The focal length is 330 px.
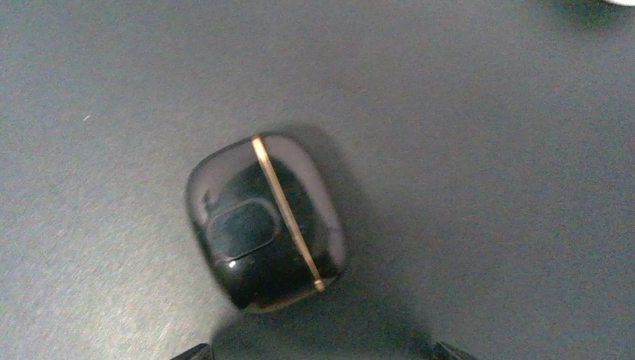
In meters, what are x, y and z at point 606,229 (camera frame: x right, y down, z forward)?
(0.105, 0.017, 0.115)

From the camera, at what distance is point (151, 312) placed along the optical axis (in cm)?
11.2

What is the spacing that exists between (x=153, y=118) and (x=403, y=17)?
4.00 inches

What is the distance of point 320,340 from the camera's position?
0.364ft

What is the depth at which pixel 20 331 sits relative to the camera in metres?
0.111

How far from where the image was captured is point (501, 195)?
0.382ft

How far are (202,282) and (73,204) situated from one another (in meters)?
0.055

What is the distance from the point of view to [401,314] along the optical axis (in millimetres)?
112

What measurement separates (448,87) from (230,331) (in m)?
0.118

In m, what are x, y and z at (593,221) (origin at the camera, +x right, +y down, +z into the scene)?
(0.101, 0.015, 0.115)

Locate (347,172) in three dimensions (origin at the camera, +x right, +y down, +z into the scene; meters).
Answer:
(0.012, -0.003, 0.117)

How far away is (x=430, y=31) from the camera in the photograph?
0.123 m

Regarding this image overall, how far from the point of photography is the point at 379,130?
0.119 metres

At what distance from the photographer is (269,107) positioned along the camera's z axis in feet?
0.393

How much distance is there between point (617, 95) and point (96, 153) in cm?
19.5

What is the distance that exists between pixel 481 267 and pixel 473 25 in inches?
3.56

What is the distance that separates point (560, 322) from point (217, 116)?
0.466 feet

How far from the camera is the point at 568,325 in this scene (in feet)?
0.366
